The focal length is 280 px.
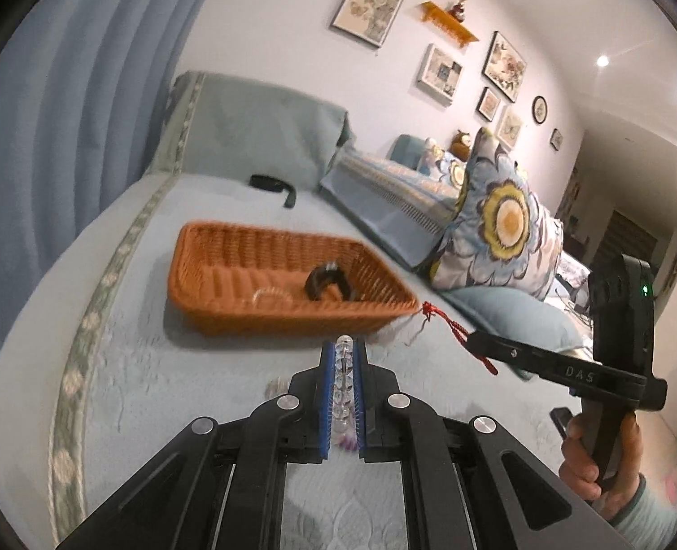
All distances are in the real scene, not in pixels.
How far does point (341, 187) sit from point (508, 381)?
91.8 centimetres

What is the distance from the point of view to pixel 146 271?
0.318 m

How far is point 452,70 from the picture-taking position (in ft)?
4.215

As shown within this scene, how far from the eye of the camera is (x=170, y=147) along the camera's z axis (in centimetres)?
85.7

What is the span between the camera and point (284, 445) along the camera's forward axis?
6.6cm

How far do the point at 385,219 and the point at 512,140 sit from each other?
1.875 m

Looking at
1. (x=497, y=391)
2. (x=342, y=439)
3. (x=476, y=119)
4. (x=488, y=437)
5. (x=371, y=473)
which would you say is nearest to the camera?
(x=488, y=437)

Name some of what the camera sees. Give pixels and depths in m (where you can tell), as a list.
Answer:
- orange wicker basket (238, 271): 0.374 m
- black strap (274, 185): 1.013 m
- red braided cord bracelet (455, 327)
- clear bead bracelet (270, 294)
- grey-green cushion (265, 127): 1.012 m
- dark bracelet (327, 280)

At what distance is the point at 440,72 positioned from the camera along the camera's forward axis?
1.272 m

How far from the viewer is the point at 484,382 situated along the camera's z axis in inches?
13.46

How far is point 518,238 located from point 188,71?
53.30 inches

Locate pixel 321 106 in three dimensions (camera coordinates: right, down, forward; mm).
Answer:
(-81, -763, 1087)

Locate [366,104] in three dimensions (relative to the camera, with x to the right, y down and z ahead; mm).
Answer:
(146, -917, 1278)

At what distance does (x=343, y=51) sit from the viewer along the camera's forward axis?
1070mm

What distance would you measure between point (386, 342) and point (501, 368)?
0.787 ft

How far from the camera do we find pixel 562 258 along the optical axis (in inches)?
65.97

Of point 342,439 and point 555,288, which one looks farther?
point 555,288

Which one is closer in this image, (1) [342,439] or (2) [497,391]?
(1) [342,439]
